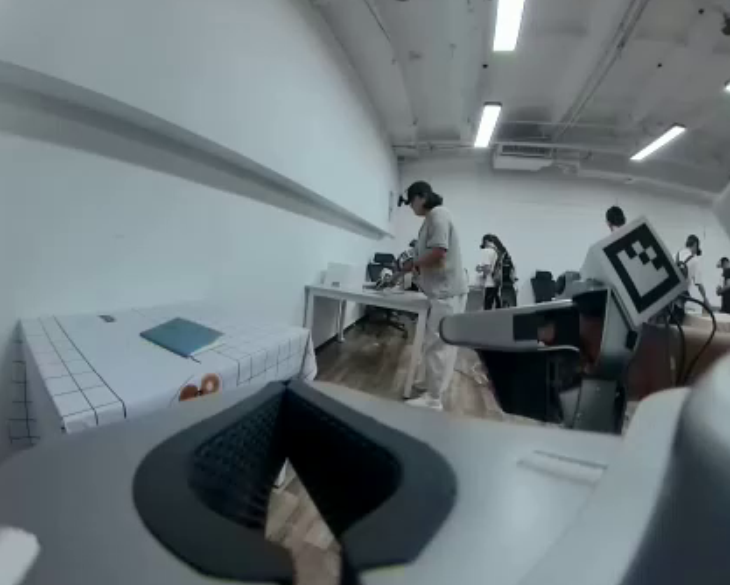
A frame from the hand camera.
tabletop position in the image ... (90, 370)
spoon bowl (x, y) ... spoon bowl not found
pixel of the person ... (436, 270)
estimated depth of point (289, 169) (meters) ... 1.41
